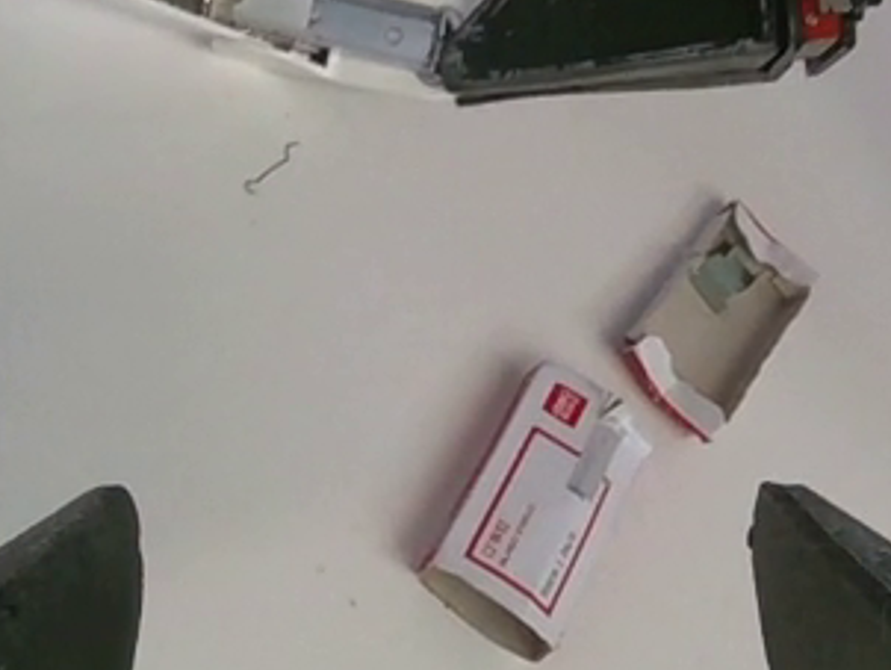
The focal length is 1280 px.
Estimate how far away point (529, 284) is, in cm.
35.6
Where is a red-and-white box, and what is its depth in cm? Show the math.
Pixel: (535, 517)
Opposite edges: (475, 473), (599, 542)
Size in the image = sqrt((599 - 475)**2 + (542 - 473)**2) = 142 px
True size ~ 3.6 cm
Depth = focal length * true size / size in the image = 1280 * 3.6 / 142 = 32.5 cm
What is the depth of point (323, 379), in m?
0.310
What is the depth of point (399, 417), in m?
0.319
